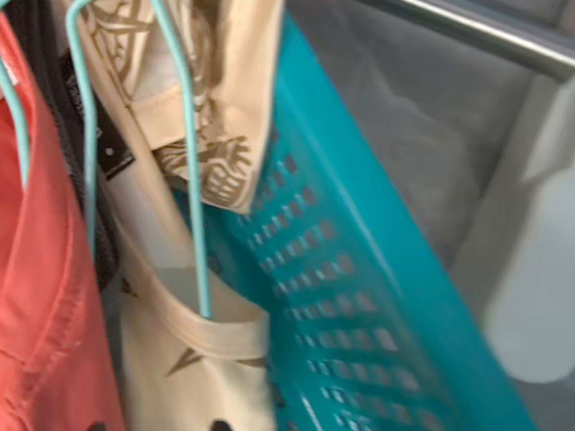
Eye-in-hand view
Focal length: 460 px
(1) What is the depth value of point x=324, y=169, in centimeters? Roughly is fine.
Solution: Approximately 13 centimeters.
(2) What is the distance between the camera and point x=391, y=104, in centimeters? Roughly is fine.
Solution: About 25 centimeters.
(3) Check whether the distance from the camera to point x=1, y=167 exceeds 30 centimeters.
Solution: No
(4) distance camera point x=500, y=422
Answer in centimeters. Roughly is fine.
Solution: Around 13 centimeters.
